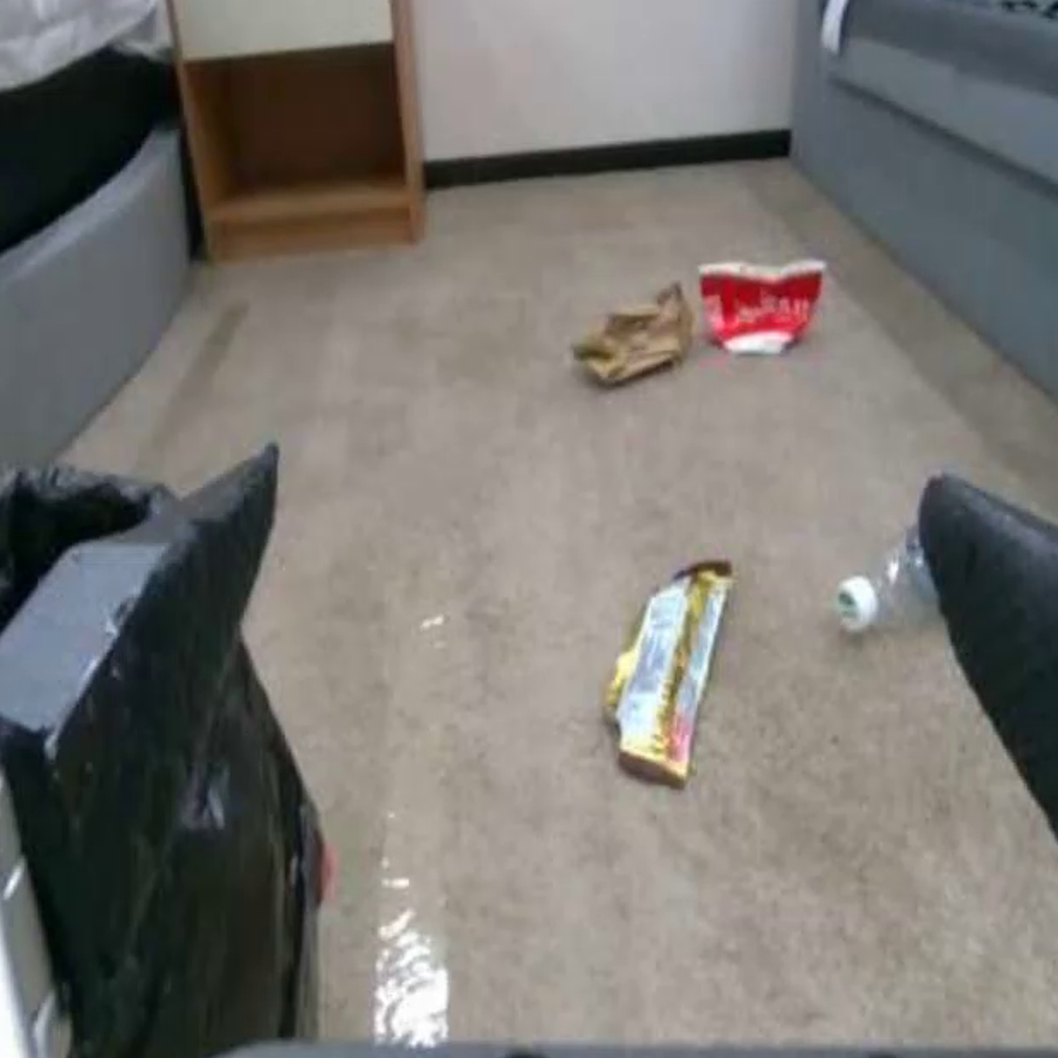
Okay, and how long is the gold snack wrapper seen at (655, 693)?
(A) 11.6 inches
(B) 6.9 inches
(B) 6.9 inches
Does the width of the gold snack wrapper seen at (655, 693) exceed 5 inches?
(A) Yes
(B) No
(B) No
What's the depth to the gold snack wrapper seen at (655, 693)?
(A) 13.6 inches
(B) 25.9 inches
(B) 25.9 inches
